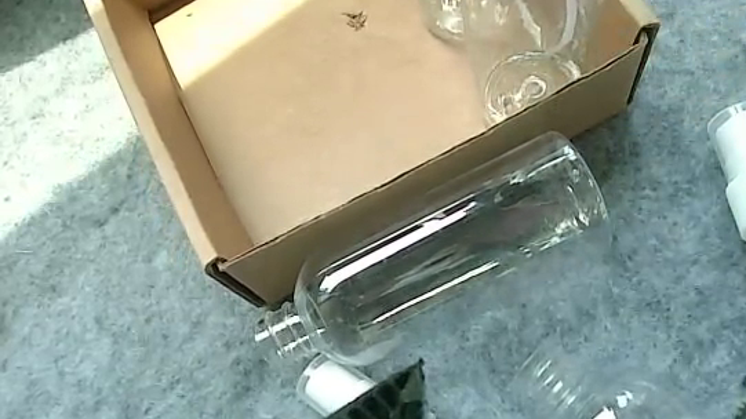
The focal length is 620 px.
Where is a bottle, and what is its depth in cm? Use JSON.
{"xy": [528, 201], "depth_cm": 18.9}
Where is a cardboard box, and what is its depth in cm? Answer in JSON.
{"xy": [298, 105], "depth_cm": 24.1}
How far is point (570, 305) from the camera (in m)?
0.20
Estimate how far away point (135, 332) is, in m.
0.22
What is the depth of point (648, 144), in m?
0.22
